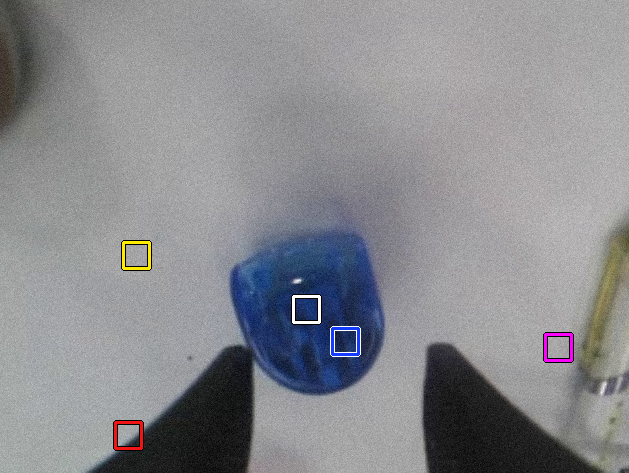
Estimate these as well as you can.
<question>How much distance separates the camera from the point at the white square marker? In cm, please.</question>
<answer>14.6 cm</answer>
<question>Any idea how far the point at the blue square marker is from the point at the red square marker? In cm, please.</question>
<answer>7.7 cm</answer>
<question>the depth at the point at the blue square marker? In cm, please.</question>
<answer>14.8 cm</answer>
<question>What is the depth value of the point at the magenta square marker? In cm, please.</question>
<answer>17.0 cm</answer>
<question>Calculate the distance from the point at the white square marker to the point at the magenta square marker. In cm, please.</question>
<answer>7.8 cm</answer>
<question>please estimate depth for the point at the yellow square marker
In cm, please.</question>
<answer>15.7 cm</answer>
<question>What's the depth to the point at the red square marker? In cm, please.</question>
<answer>17.7 cm</answer>
